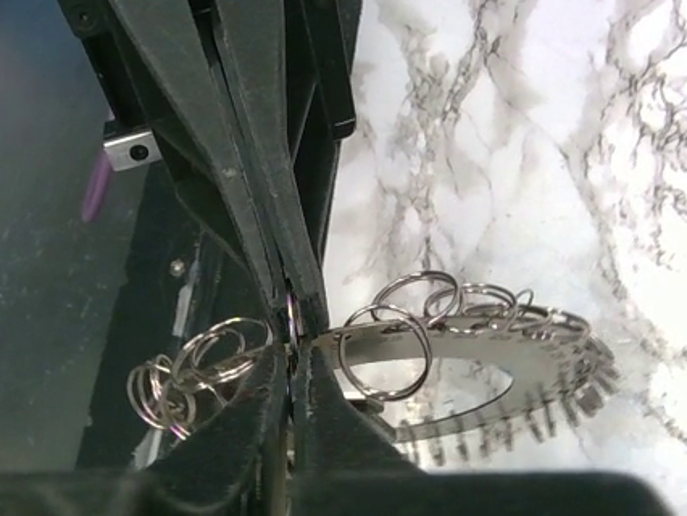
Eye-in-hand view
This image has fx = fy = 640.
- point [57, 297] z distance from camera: 47 cm
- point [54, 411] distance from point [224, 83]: 36 cm
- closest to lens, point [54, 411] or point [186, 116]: Point [186, 116]
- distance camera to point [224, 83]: 14 cm
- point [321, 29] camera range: 18 cm
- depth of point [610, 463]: 30 cm
